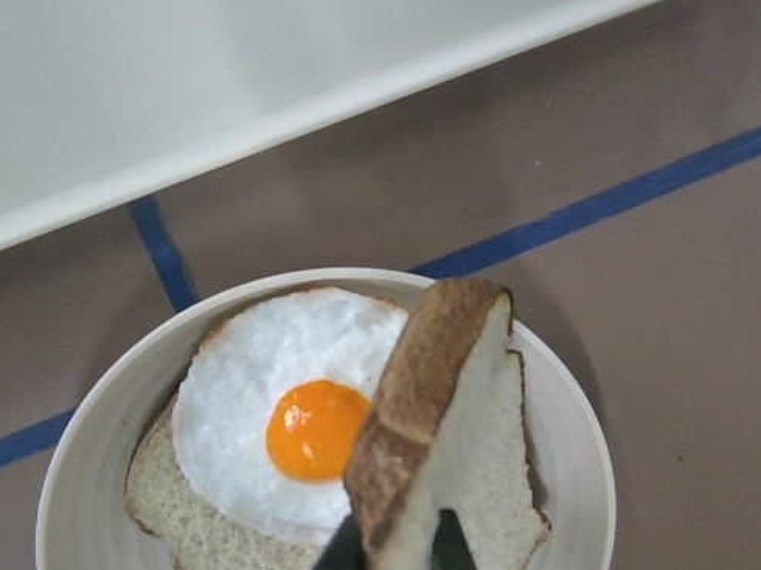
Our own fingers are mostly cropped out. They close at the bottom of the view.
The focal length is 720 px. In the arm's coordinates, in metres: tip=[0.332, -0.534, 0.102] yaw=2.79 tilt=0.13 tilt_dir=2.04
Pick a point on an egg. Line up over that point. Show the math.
Egg: at (305, 417)
Where the gripper would land: (391, 558)
Offset right in the image ~ -0.015 m
Offset up in the image ~ 0.009 m
Image right, in the arm's axes = (cos(yaw), sin(yaw)) = (cos(2.79), sin(2.79)) = (-0.939, 0.344)
Image up, in the arm's axes = (-sin(yaw), cos(yaw)) = (-0.344, -0.939)
Move = offset right * image right + offset up * image up = -0.015 * (-0.939, 0.344) + 0.009 * (-0.344, -0.939) = (0.011, -0.014) m
Target = tip + move = (0.332, -0.534) + (0.011, -0.014) = (0.343, -0.548) m
Distance to move = sqrt(0.011**2 + (-0.014)**2) = 0.018 m
Already lined up (within 0.02 m)? 0.018 < 0.02, so yes
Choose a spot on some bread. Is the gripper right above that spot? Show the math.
Bread: at (435, 449)
Where the gripper would land: (391, 558)
Offset right in the image ~ 0.007 m
Offset up in the image ~ 0.030 m
Image right, in the arm's axes = (cos(yaw), sin(yaw)) = (cos(2.79), sin(2.79)) = (-0.939, 0.344)
Image up, in the arm's axes = (-sin(yaw), cos(yaw)) = (-0.344, -0.939)
Move = offset right * image right + offset up * image up = 0.007 * (-0.939, 0.344) + 0.030 * (-0.344, -0.939) = (-0.017, -0.026) m
Target = tip + move = (0.332, -0.534) + (-0.017, -0.026) = (0.315, -0.560) m
Distance to move = sqrt((-0.017)**2 + (-0.026)**2) = 0.031 m
Lined up (within 0.02 m)? 0.031 >= 0.02, so no
